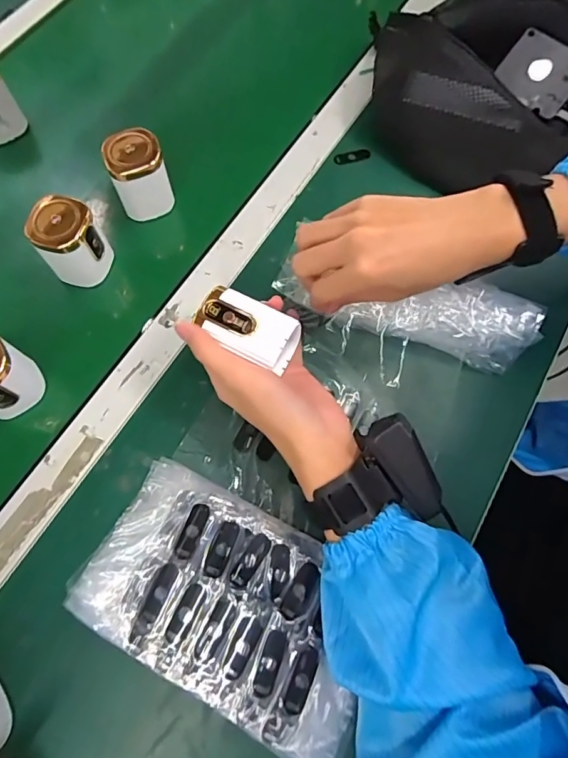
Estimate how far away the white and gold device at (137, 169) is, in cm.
47.5
